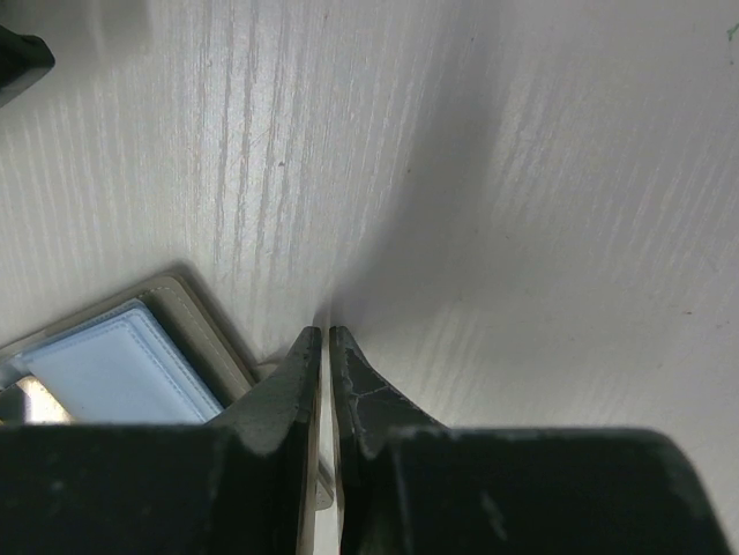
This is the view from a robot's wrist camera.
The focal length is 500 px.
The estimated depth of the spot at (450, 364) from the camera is 15.1 centimeters.
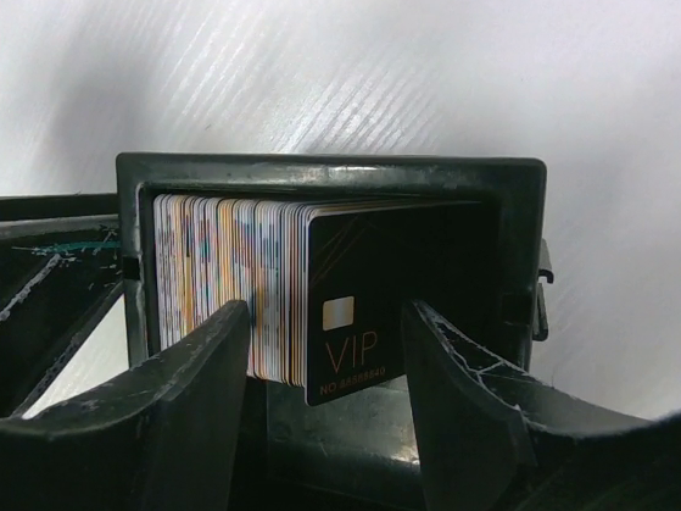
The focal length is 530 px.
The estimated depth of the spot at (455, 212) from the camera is 13.6 centimeters.
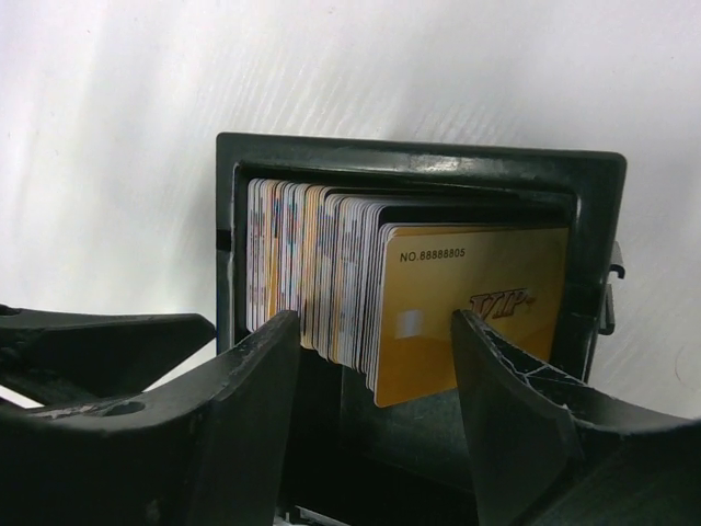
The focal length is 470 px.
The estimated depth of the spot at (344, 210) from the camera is 14.0 centimeters.
